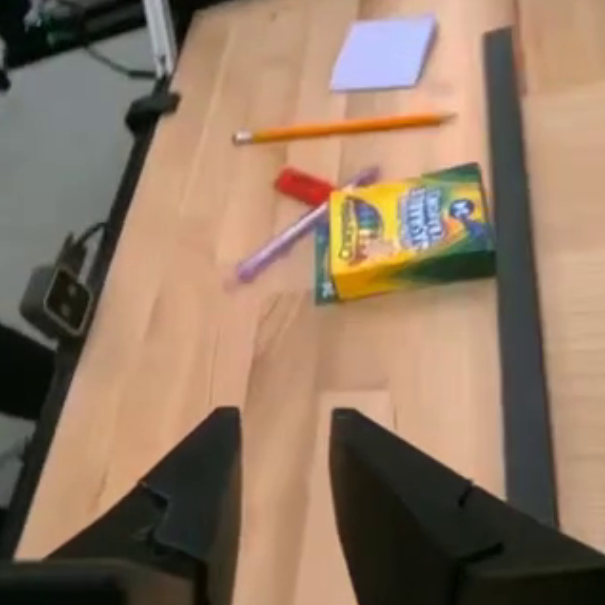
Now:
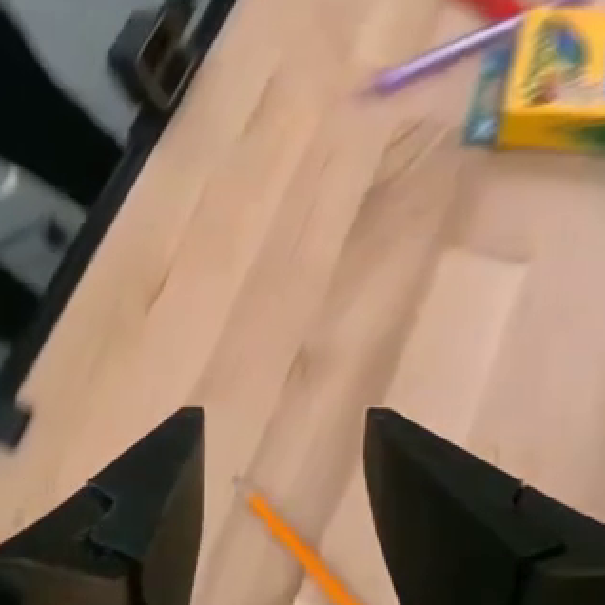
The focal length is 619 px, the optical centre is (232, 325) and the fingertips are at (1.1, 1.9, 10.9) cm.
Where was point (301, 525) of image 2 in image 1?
out of view
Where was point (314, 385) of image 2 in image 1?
[248, 539]
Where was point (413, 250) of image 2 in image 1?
[300, 401]
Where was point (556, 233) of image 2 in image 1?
[400, 356]
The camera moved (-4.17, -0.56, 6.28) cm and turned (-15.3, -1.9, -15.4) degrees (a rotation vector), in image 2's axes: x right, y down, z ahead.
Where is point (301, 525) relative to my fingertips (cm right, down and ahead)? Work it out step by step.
In image 1: out of view, so can't triangulate
Depth by eye ≈ 28.7 cm
Right of the camera = (x - centre x) · depth / focal length = (301 - 232) · 28.7 / 619 = 3.2 cm
Down from the camera = (y - centre y) · depth / focal length = (525 - 325) · 28.7 / 619 = 9.3 cm
Offset = (right, down, depth) - fingertips = (3.2, 9.3, 28.7) - (1.1, 1.9, 10.9) = (2.1, 7.4, 17.8) cm
Between the fingers? no
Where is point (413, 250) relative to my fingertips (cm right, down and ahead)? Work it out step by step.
In image 1: (300, 401)
Lens distortion: small
With the camera's turn undone = (300, 401) rotated by (15.3, 1.9, 15.4) degrees = (320, 255)
Shift in x = 320 - 413 = -93 px
Pixels from centre = 320 - 232 = 88 px
Depth = (focal length · move right - pixels from centre · move ahead) / shift = (619 · (-4.17) - 88 · 6.28) / (-93) = (-2581.23 - 552.64) / (-93) = -3133.87 / (-93) = 33.7 cm
Right of the camera = (x - centre x) · depth / focal length = (413 - 232) · 33.7 / 619 = 9.9 cm
Down from the camera = (y - centre y) · depth / focal length = (250 - 325) · 33.7 / 619 = -4.1 cm
Offset = (right, down, depth) - fingertips = (9.9, -4.1, 33.7) - (1.1, 1.9, 10.9) = (8.8, -6.0, 22.8) cm
Between the fingers? no
